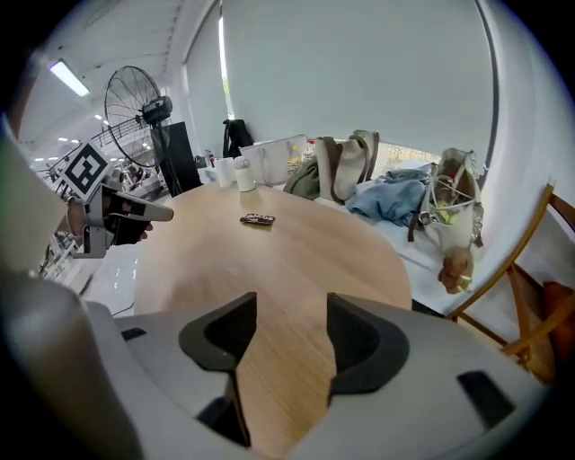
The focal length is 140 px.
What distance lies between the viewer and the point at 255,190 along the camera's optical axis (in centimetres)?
53.1

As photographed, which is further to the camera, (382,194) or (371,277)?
(382,194)

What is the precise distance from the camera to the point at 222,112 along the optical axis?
111.1 cm

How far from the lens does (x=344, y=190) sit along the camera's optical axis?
1.643 feet

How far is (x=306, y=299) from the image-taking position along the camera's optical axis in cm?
16.9

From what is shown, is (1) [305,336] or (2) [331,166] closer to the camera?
(1) [305,336]

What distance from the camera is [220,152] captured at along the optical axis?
5.049 ft

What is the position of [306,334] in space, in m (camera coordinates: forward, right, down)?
(0.133, 0.019, 0.122)

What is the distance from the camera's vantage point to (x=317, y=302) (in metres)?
0.165

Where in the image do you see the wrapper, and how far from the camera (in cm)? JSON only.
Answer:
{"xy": [258, 218], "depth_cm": 33.4}

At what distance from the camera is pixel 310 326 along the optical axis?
0.140 meters

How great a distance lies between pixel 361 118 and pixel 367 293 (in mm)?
654

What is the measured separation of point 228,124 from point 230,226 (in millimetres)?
1046

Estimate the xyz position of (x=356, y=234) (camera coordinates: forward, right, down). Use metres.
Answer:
(0.265, 0.136, 0.013)

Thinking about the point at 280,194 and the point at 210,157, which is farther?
the point at 210,157

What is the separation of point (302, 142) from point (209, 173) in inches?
60.78

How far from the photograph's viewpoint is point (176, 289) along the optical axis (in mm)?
181

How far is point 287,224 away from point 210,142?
216.5 cm
